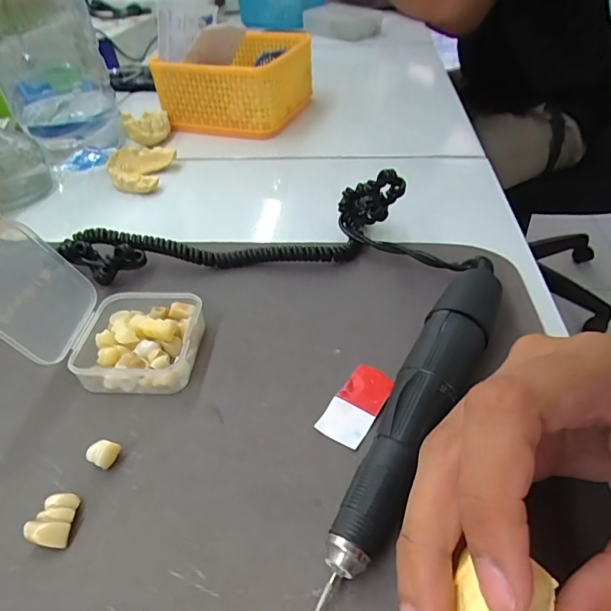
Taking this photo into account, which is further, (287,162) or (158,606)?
(287,162)

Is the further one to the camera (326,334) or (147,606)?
(326,334)

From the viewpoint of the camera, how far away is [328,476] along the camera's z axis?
0.591ft

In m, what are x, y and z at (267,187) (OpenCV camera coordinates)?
(-0.037, -0.114, 0.435)

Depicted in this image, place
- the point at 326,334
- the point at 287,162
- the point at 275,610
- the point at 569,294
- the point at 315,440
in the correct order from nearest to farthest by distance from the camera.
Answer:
1. the point at 275,610
2. the point at 315,440
3. the point at 326,334
4. the point at 287,162
5. the point at 569,294

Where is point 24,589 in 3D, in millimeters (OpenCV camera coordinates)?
(-93, 94, 150)

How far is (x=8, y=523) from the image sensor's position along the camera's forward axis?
6.66 inches

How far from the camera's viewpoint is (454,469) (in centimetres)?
11.8

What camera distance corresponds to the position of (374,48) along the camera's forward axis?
750 mm

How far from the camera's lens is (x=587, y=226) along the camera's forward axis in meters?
1.461

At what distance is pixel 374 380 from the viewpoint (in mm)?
212

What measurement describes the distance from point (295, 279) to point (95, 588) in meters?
0.179

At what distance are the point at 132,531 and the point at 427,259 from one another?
20.2 centimetres

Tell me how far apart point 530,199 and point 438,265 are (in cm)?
85.6

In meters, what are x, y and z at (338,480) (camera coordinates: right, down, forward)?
(0.013, 0.070, 0.179)

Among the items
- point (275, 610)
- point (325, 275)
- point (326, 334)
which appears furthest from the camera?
point (325, 275)

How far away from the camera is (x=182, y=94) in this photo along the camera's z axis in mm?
439

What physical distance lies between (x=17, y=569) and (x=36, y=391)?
8.7 cm

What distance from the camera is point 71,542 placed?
164 mm

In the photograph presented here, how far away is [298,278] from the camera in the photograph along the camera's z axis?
27.6 cm

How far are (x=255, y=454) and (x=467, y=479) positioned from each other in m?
0.103

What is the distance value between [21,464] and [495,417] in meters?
0.190

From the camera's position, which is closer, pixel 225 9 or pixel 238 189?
pixel 238 189
